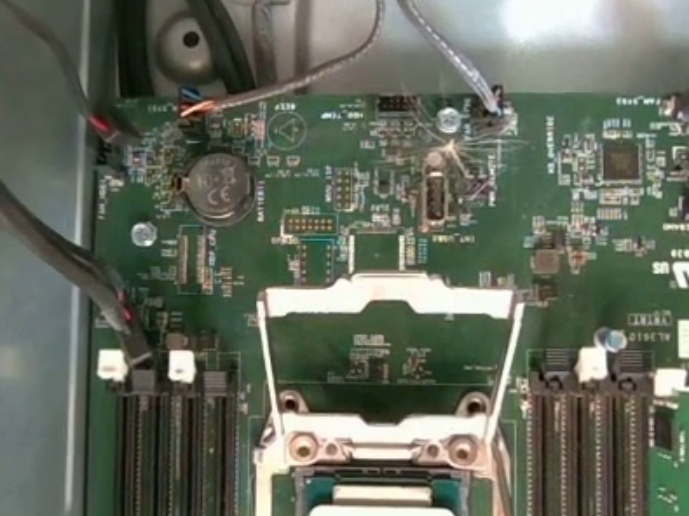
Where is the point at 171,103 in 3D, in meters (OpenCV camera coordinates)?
(-0.054, -0.048, 0.217)

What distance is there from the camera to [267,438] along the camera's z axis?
0.199m

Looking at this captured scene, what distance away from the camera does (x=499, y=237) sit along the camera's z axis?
0.210m

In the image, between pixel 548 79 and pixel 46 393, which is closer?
pixel 46 393

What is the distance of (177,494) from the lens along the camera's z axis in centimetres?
19.9

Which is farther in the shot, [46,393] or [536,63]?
[536,63]

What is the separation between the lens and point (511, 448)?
203 mm

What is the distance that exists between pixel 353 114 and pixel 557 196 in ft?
0.218

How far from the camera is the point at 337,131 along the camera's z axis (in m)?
0.214

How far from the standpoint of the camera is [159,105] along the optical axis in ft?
0.709

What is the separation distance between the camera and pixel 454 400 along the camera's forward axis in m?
0.206

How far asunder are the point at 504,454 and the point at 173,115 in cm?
14.4

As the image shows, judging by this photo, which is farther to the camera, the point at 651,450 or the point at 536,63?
the point at 536,63

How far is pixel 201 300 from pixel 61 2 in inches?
3.67

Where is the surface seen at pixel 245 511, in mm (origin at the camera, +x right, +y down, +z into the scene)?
(-30, 76, 201)

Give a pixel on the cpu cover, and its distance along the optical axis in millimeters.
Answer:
(388, 351), 207 millimeters

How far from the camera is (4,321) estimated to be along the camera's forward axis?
0.539 ft
